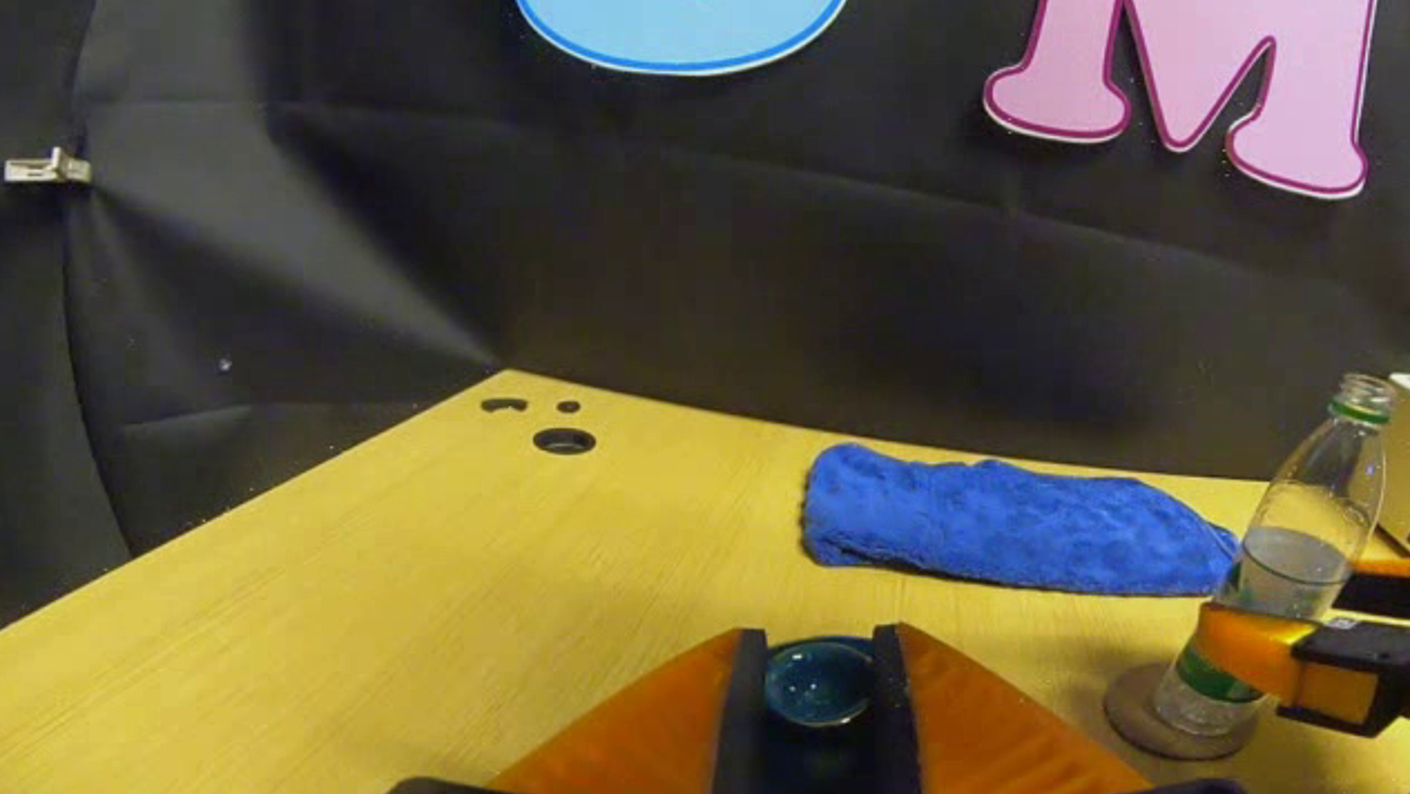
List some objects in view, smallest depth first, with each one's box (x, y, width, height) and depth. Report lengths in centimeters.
- round wooden coaster: [1104, 662, 154, 99], 29.6 cm
- blue cloth: [803, 444, 433, 151], 48.5 cm

